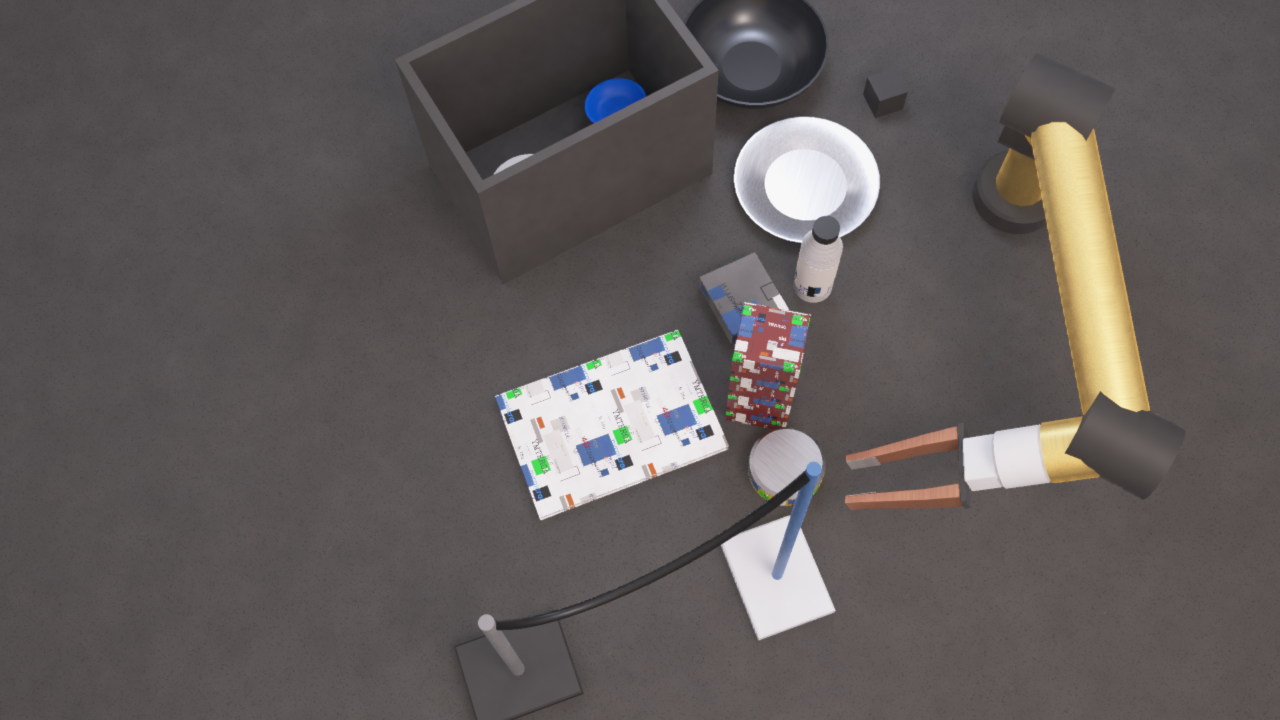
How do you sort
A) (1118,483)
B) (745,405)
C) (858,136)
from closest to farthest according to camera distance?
1. (1118,483)
2. (745,405)
3. (858,136)

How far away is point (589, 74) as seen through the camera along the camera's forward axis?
5.316 feet

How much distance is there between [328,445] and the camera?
4.831 feet

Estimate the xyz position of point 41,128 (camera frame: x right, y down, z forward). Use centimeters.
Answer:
(-77.8, -30.1, 164.8)

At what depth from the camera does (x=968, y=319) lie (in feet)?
4.98

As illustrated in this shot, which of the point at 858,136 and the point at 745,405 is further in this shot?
the point at 858,136

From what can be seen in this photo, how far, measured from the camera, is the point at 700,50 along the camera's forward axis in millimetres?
1409

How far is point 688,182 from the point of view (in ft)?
5.20

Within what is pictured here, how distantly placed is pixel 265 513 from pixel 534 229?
44.7 cm

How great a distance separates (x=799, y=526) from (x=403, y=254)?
65.0 cm

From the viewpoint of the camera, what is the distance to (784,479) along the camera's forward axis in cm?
140.9

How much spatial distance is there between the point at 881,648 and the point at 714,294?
17.60 inches

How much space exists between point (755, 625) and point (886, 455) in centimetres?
23.2

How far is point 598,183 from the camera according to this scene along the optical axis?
57.70 inches

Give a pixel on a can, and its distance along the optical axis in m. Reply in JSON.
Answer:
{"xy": [782, 461], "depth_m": 1.417}

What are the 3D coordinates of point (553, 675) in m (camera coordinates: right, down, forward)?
(-0.092, 0.336, 1.351)

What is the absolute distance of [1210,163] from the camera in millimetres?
1593

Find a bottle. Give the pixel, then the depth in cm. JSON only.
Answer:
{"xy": [818, 260], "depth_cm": 143.3}

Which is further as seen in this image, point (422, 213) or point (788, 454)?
point (422, 213)
